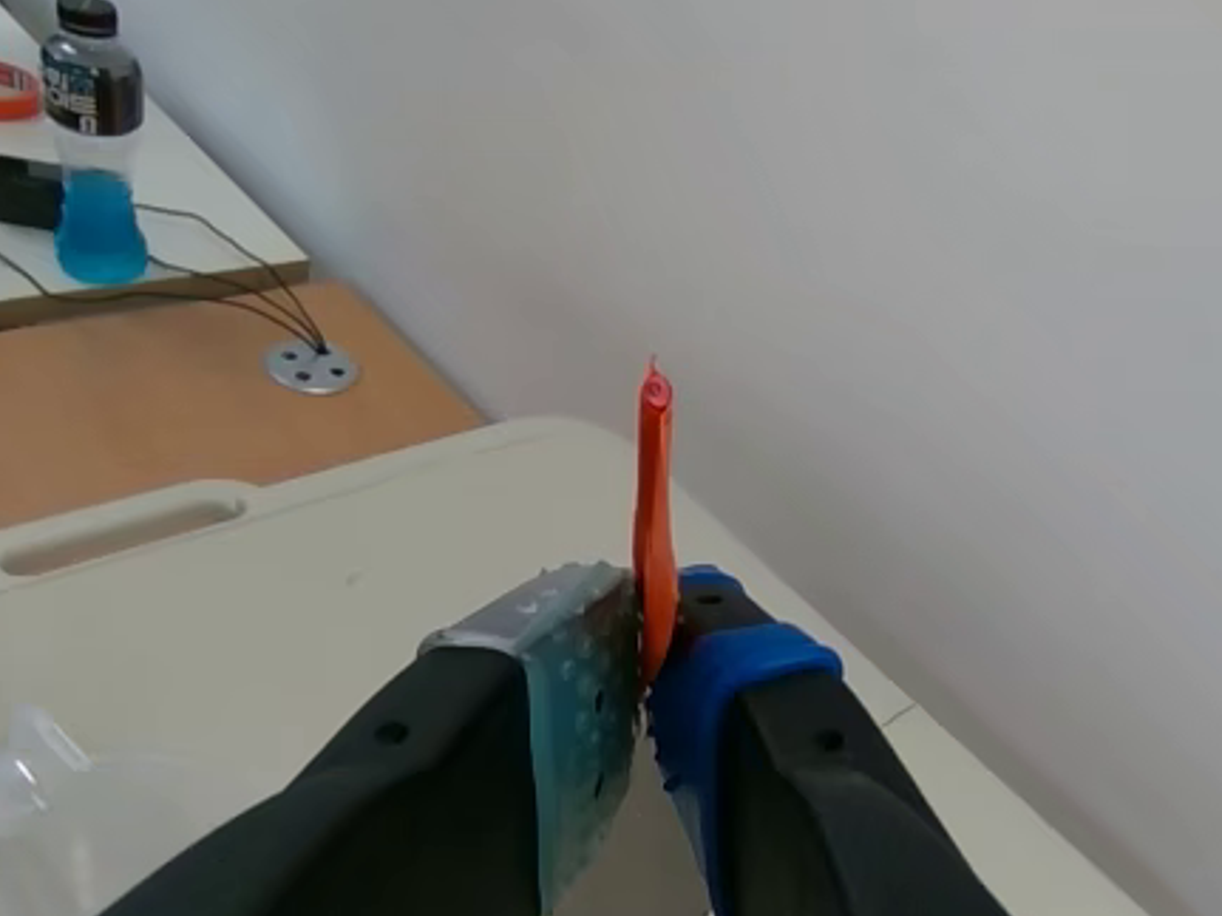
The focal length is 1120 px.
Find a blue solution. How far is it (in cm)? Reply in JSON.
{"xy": [100, 248], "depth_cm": 92.9}
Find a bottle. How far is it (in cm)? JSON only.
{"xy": [89, 66], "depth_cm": 81.3}
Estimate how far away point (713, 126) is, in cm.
70.8
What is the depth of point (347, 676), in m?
0.47
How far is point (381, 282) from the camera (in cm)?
101.8
